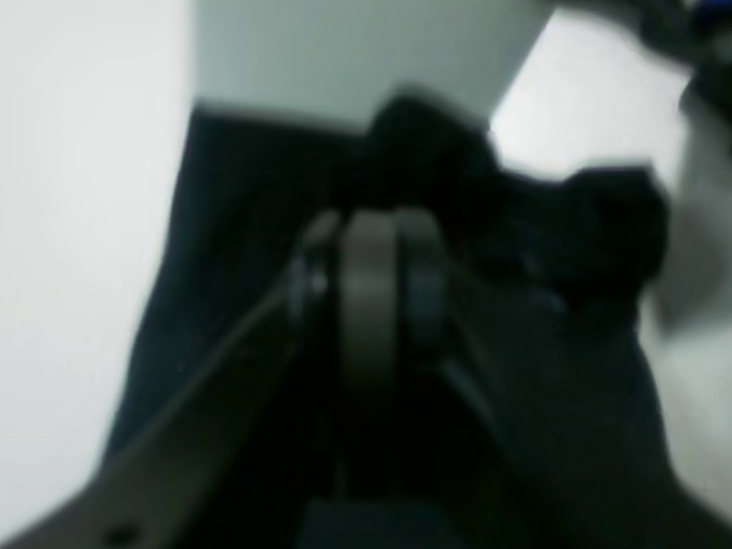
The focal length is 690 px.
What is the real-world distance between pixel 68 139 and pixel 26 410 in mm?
118

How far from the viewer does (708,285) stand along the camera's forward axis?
0.319m

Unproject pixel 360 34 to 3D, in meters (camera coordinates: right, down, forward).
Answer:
(-0.002, -0.118, 0.344)

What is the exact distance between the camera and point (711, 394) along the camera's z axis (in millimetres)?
300

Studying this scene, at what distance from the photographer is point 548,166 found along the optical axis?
331mm

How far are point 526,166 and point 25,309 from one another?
8.99 inches

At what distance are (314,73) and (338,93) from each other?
1.5 centimetres

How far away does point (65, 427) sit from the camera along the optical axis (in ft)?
0.863

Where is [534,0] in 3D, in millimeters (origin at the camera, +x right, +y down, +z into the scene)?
(90, -145, 366)

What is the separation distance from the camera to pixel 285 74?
331 mm

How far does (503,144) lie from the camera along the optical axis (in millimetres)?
333

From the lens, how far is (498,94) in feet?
1.123

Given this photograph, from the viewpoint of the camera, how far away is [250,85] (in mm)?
326
